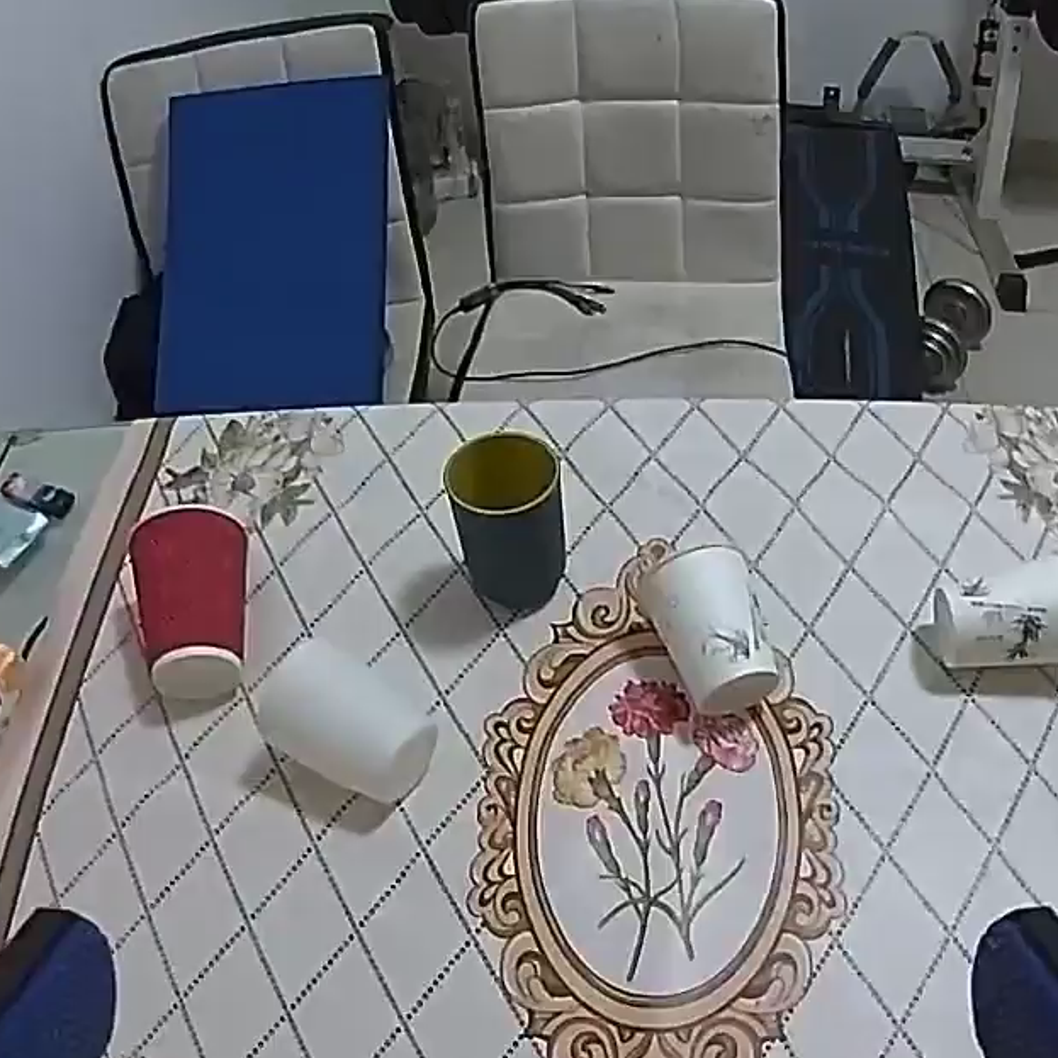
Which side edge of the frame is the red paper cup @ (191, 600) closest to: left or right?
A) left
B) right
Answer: A
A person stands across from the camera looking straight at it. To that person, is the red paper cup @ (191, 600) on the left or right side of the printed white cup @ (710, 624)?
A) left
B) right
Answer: B
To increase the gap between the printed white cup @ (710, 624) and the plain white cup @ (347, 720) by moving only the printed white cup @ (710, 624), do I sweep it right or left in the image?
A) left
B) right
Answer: B
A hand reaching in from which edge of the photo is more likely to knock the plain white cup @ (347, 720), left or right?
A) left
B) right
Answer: A
